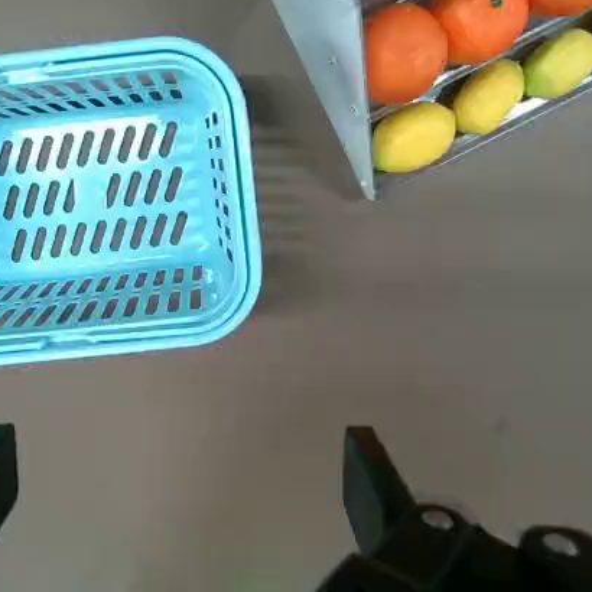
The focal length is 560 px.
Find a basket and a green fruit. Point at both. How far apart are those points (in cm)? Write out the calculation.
Basket: at (42, 205), depth: about 60.2 cm
Green fruit: at (559, 65), depth: about 51.3 cm
Difference across the image: about 51.8 cm
Depth difference = 60.2 - 51.3 = 8.9 cm
Straight-line distance = sqrt(difference across the image^2 + depth difference^2) = sqrt(51.8^2 + 8.9^2) = 52.6 cm
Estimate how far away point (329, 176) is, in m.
0.59
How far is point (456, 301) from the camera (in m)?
0.61
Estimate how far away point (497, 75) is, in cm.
51.7
